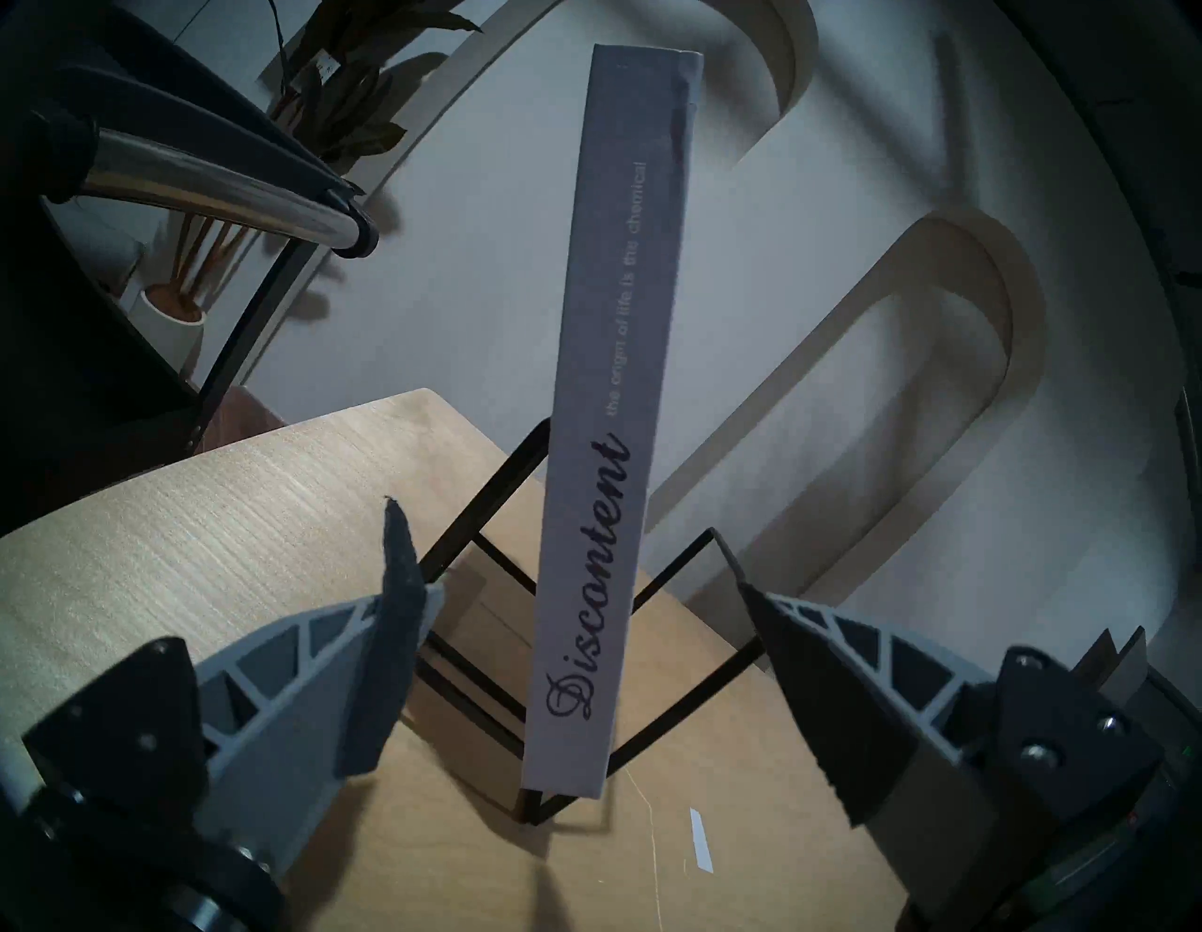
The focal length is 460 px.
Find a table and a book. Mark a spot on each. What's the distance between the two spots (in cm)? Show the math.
Table: at (194, 522), depth ~ 17.5 cm
Book: at (611, 416), depth ~ 12.3 cm
Offset in the image plane ~ 18.3 cm
Depth offset = 17.5 - 12.3 = 5.2 cm
Total distance = sqrt(offset in the image plane**2 + depth offset**2) = sqrt(18.3**2 + 5.2**2) = 19.0 cm
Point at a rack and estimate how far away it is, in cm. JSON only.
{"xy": [502, 487], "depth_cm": 16.1}
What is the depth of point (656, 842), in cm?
23.1
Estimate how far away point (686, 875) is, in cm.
22.2
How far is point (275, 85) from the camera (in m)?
1.079
